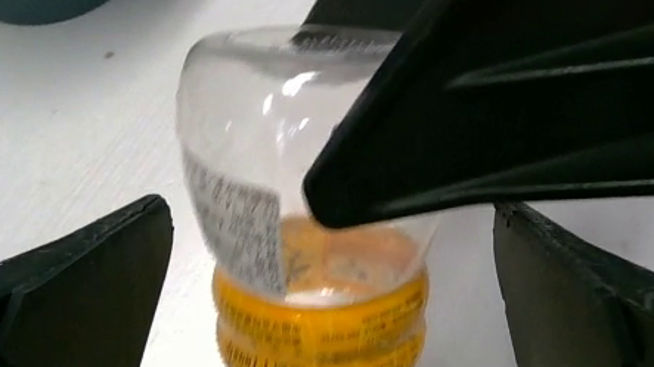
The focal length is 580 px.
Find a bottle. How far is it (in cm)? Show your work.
Pixel: (321, 305)
Edges: (213, 278), (430, 239)
Span in the image = sqrt((430 - 213)^2 + (278 - 239)^2) = 220 px
True span ≈ 4.9 cm
Depth = focal length * true span / span in the image = 580 * 4.9 / 220 = 12.9 cm
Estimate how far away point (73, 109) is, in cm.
40.1
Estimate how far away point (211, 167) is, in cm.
11.4
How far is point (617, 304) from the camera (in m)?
0.08
